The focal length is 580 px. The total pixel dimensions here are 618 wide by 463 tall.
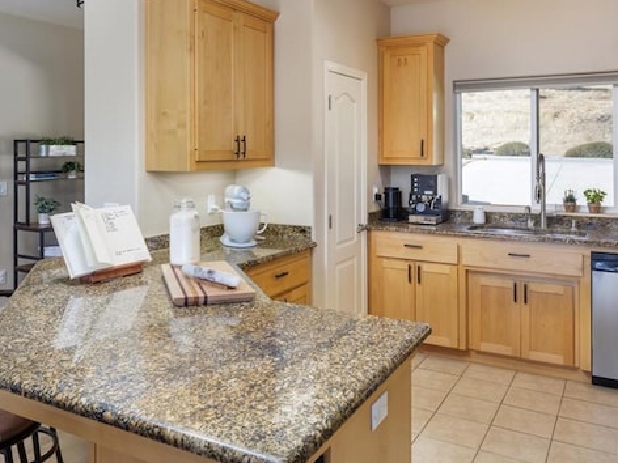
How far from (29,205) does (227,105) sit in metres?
2.58

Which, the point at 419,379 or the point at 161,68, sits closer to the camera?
the point at 161,68

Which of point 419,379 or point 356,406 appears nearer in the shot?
point 356,406

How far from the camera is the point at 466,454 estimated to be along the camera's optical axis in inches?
110

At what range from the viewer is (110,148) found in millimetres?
3189

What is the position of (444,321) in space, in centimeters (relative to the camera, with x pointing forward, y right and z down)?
(411, 94, 63)

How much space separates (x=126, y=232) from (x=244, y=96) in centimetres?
140

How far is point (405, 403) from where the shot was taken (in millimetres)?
1656

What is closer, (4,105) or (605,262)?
(605,262)

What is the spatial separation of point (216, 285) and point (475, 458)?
5.18 feet

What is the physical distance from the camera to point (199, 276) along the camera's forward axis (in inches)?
82.9

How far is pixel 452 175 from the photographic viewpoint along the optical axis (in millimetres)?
4627

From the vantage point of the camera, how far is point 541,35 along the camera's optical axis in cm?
427

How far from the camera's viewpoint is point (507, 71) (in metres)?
4.39

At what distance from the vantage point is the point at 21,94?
5.04 meters

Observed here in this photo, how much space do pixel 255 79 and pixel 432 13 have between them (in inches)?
71.3

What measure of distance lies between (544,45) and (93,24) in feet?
10.1

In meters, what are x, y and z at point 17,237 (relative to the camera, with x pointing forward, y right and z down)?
(5.07, -2.59, 0.05)

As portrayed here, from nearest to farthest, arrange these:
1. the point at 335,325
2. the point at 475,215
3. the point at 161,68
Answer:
the point at 335,325 → the point at 161,68 → the point at 475,215

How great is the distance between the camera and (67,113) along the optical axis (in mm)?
5419

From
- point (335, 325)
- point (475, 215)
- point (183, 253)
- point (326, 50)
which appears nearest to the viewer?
point (335, 325)

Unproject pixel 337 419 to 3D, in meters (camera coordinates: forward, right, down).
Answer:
(1.08, 0.05, 0.35)

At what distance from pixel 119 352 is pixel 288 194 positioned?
96.3 inches
